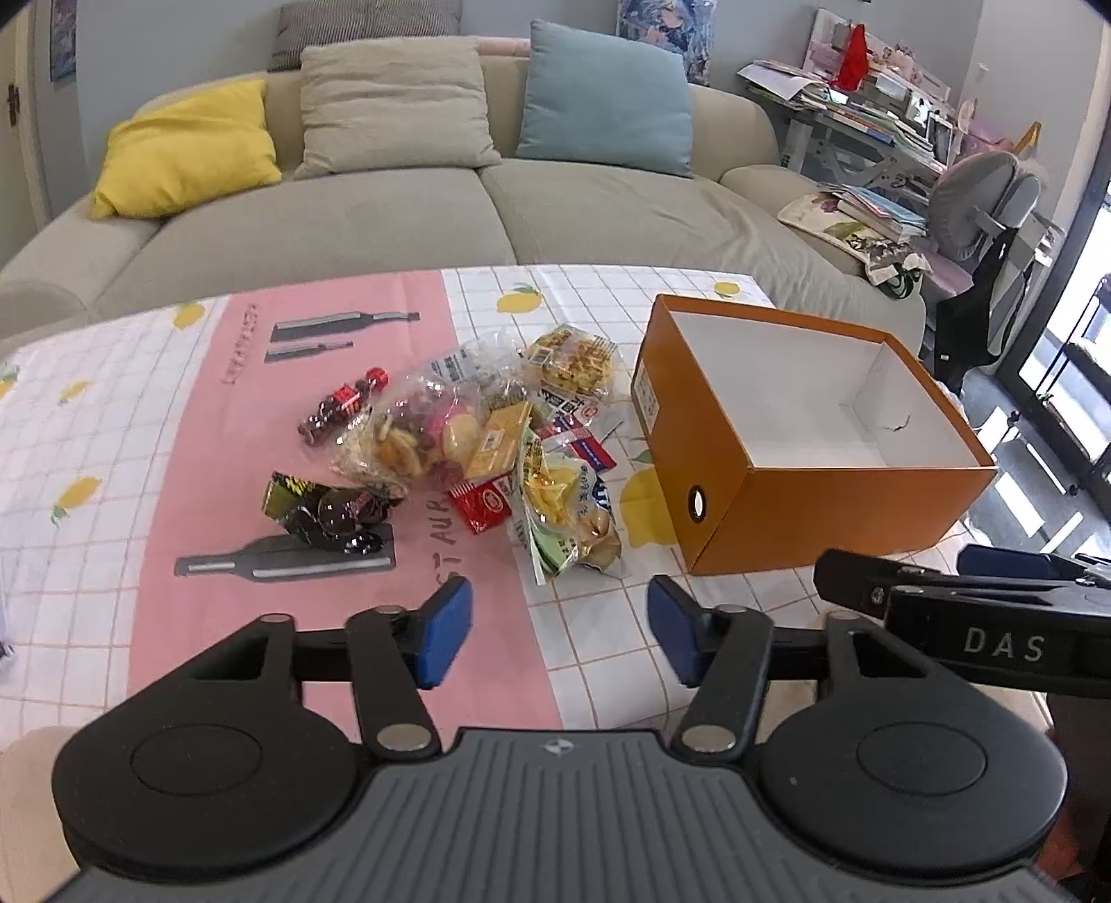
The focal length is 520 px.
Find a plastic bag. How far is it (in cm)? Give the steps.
Pixel: (576, 362)
Endpoints: (526, 351), (616, 368)
Size in pixels = √((616 − 526)² + (368 − 351)²) = 92 px
Physical size ≈ 9.1 cm
Depth = focal length × physical size / size in pixels = 520 × 9.1 / 92 = 51.4 cm
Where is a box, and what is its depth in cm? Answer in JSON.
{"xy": [800, 437], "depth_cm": 50.7}
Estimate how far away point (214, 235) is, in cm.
68.4
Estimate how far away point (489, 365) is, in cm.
46.4
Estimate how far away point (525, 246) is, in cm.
77.9
